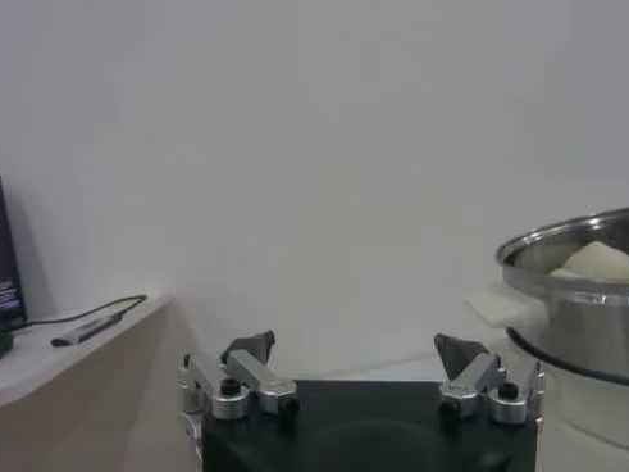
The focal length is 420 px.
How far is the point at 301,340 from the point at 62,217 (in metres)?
0.47

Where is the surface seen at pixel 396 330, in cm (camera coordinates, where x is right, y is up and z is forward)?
(14.2, -16.2, 72.0)

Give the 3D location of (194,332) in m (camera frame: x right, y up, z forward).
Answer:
(-0.213, -0.172, 0.765)

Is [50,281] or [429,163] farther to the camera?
[50,281]

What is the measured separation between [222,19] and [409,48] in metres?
0.31

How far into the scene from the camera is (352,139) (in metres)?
0.69

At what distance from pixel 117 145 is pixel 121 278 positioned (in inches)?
9.14

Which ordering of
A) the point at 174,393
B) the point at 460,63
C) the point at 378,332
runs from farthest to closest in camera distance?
1. the point at 174,393
2. the point at 378,332
3. the point at 460,63

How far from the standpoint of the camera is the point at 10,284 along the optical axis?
750mm

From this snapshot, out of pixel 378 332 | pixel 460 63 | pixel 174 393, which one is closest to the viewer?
pixel 460 63

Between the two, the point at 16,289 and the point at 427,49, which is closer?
the point at 427,49

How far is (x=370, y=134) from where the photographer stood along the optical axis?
68.8 cm

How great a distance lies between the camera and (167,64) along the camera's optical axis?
716 millimetres

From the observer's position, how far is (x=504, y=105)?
25.89 inches

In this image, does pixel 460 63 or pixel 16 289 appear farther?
pixel 16 289

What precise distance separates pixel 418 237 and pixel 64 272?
2.063 feet

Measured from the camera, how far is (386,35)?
667 millimetres

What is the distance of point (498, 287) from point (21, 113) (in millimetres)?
817

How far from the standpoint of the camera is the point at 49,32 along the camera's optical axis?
73.4 cm

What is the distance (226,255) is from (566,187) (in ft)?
1.91

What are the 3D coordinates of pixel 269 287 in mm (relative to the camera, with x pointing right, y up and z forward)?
(-77, -90, 739)

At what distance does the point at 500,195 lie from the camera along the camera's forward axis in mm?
675

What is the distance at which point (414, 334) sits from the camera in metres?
0.72
